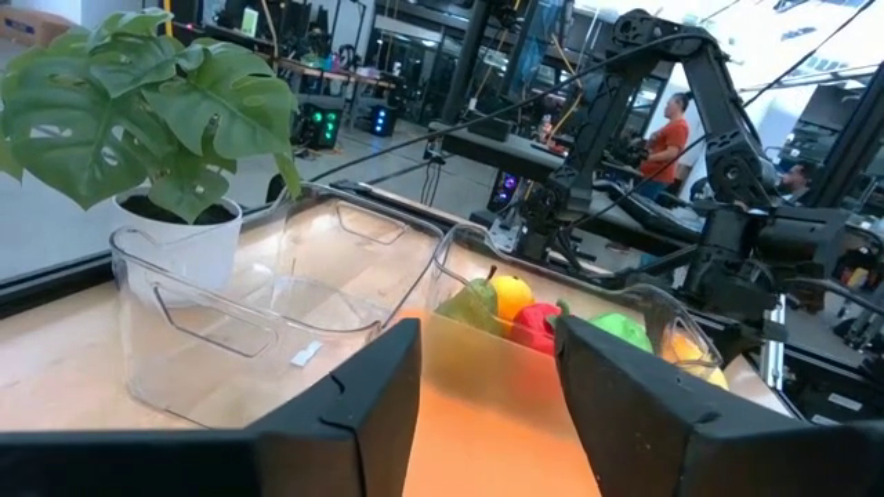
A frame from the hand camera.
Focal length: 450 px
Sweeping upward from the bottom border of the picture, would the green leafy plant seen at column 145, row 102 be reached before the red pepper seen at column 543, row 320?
no
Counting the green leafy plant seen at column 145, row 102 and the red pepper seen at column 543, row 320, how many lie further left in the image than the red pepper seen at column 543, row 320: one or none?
one
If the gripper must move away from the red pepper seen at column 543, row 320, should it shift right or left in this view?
left
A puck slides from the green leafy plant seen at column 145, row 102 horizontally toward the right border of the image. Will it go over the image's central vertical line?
yes
